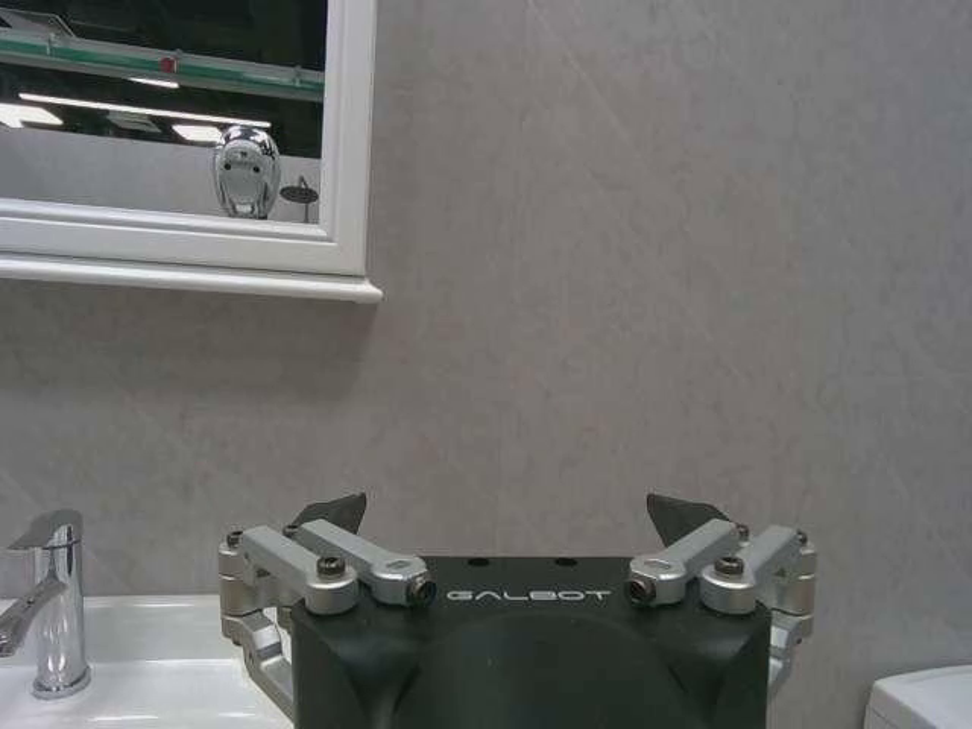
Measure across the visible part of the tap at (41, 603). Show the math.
Physical size ≈ 19.3 cm
Edge pixels: (36, 518), (47, 698)
Size in the image = sqrt((47 - 36)^2 + (698 - 518)^2) = 180 px
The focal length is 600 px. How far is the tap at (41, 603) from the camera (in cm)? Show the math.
Distance from the camera = focal length * physical size / size in the image = 600 * 19.3 / 180 = 64.3 cm
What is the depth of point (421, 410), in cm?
75.7
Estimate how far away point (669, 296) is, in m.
0.81
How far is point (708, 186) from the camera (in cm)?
80.4
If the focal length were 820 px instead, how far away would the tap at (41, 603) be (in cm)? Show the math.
Distance from the camera = focal length * physical size / size in the image = 820 * 19.3 / 180 = 87.9 cm
